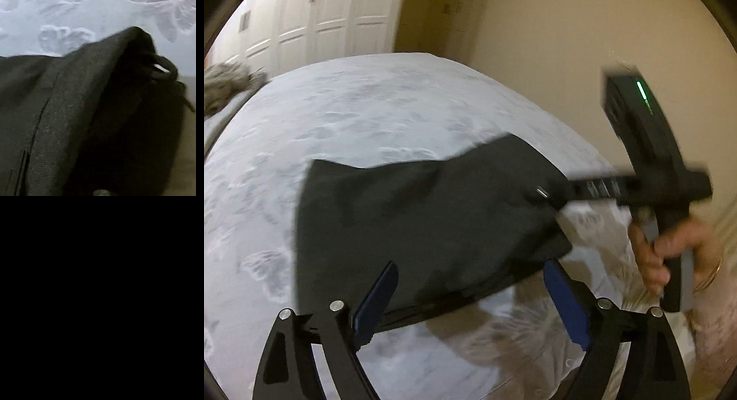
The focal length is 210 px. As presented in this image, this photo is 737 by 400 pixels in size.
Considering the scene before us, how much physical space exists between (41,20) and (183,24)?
225mm

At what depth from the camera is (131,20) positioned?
27.1 centimetres

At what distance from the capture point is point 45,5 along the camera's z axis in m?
0.351

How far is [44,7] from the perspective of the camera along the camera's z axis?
1.143 feet

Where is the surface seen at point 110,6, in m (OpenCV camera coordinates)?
(0.026, -0.141, 0.300)

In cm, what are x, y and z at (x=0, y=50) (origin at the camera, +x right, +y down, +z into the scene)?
(-15.9, -8.0, 31.0)

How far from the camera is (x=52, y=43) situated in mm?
284

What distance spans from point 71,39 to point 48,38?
0.041 metres

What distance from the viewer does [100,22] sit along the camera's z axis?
28.2cm

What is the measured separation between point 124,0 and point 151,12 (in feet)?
0.179

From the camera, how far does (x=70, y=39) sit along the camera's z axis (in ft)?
0.911

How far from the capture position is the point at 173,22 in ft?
0.825

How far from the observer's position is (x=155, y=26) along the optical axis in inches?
10.07

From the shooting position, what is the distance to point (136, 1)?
291 millimetres

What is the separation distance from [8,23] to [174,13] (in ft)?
0.954

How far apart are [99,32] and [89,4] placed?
78 mm

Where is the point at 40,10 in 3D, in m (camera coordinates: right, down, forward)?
(-0.098, -0.162, 0.345)
